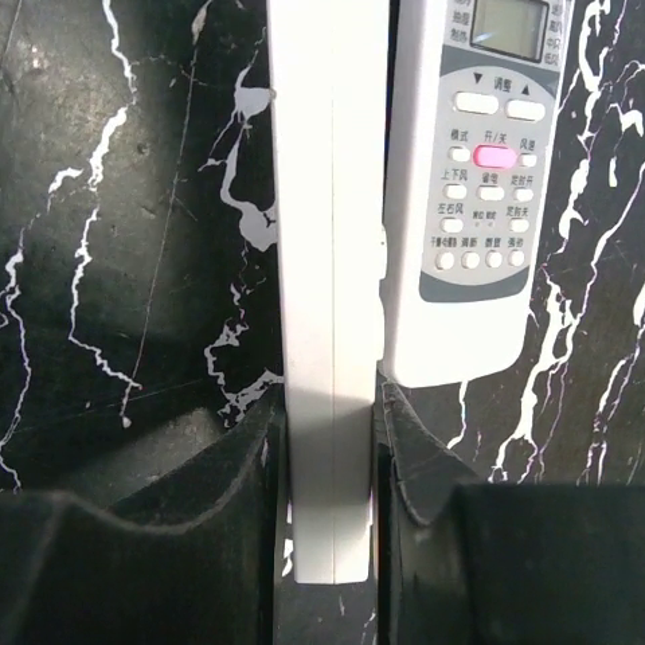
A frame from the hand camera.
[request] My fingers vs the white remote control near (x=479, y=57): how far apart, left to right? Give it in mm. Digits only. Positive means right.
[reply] +39
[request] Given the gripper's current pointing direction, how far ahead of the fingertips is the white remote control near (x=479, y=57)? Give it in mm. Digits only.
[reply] 69
